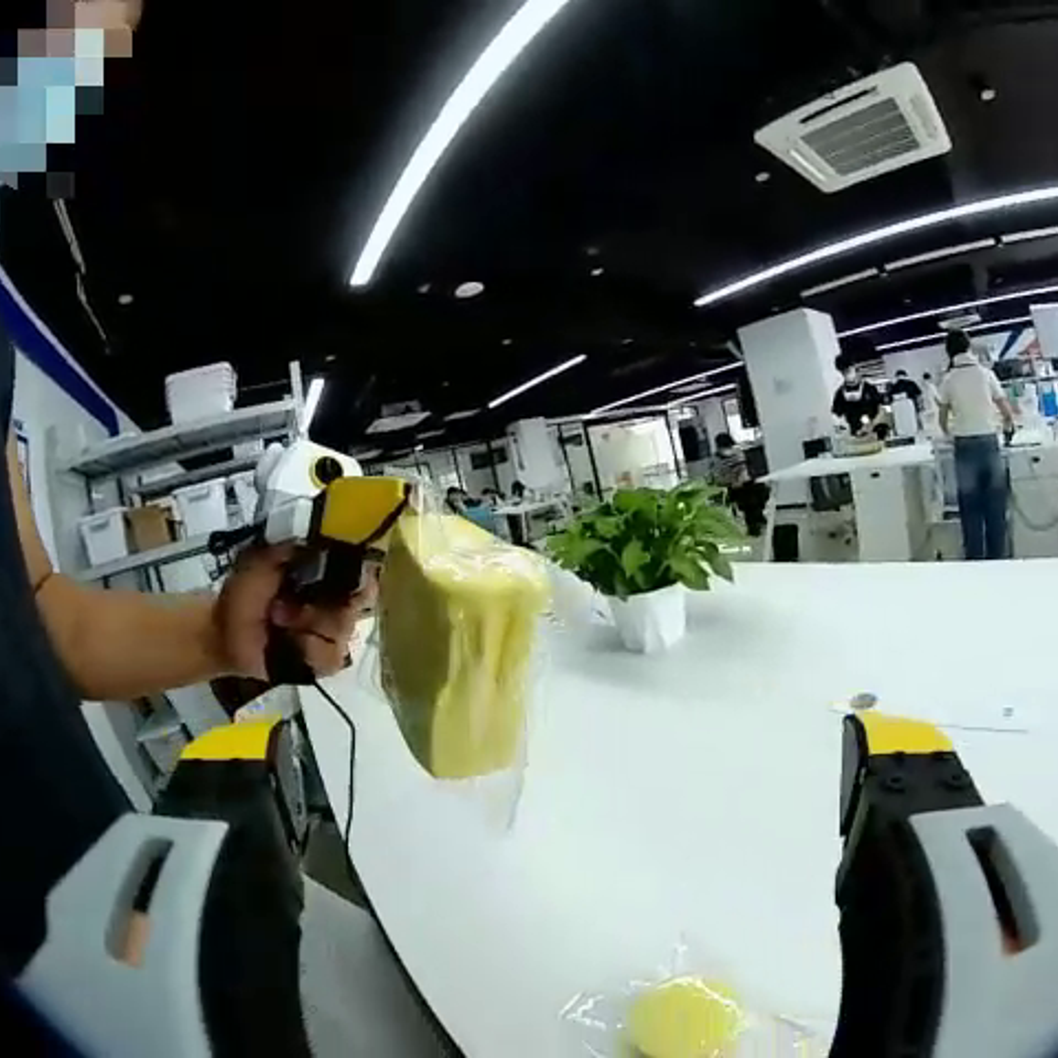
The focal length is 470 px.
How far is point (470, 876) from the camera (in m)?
0.376
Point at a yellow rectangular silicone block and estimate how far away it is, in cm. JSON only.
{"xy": [463, 596], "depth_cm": 14.0}
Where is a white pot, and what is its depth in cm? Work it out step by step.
Pixel: (649, 618)
Endpoints: (618, 627), (683, 614)
Span in pixels = √((683 - 618)² + (627 - 614)²) = 66 px
Physical span ≈ 12.8 cm
Distance = focal length × physical span / span in pixels = 470 × 12.8 / 66 = 91.2 cm
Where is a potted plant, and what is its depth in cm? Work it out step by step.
Pixel: (644, 545)
Endpoints: (607, 594), (716, 505)
Span in pixels = √((716 - 607)² + (594 - 505)²) = 141 px
Physical span ≈ 26.4 cm
Distance = focal length × physical span / span in pixels = 470 × 26.4 / 141 = 88.0 cm
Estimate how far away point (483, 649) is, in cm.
14.2
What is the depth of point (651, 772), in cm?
50.7
